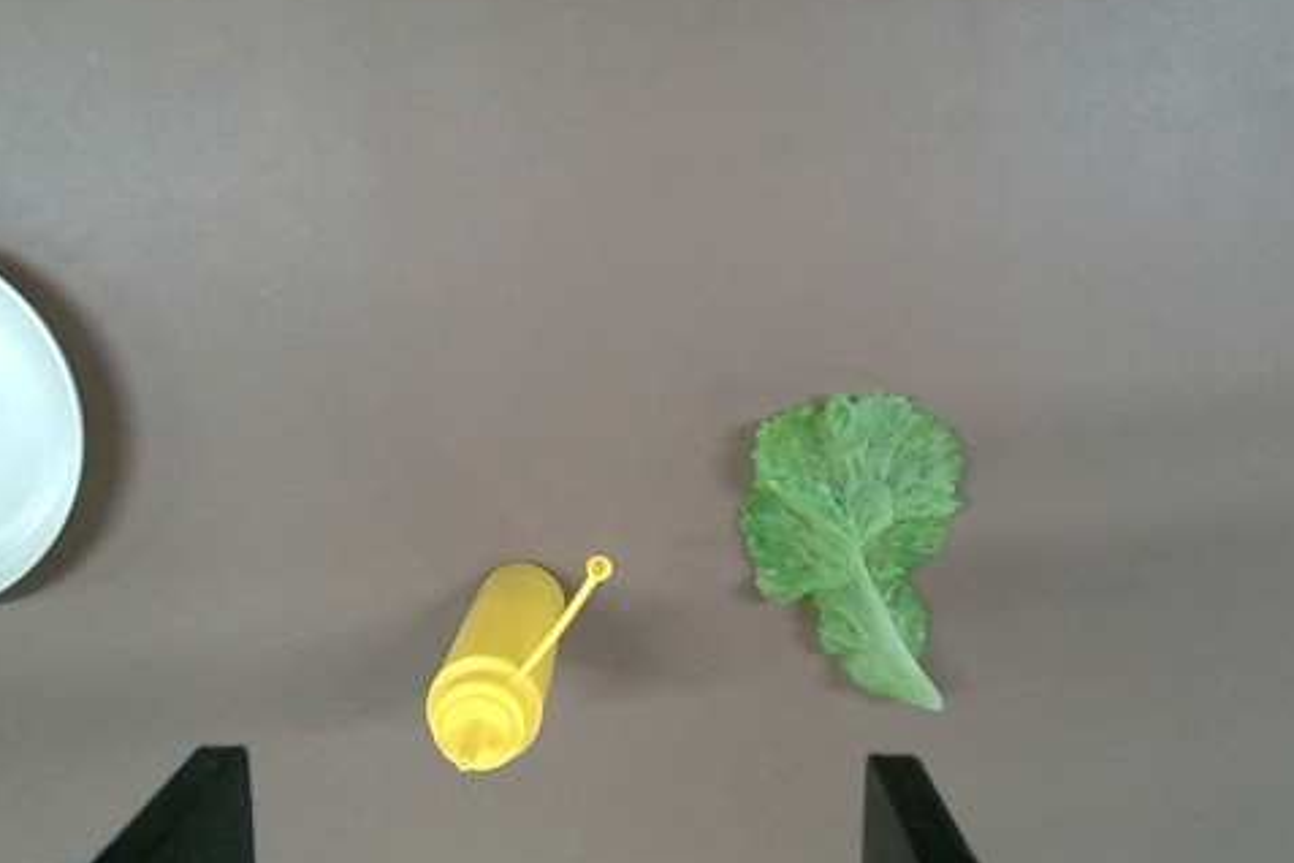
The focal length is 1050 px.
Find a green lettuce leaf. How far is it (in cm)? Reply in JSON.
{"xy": [850, 508], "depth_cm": 53.9}
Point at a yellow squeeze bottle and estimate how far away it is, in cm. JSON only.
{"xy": [495, 679], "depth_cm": 42.3}
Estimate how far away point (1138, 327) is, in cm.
54.6
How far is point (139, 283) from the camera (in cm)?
54.1
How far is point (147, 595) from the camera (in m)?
0.565
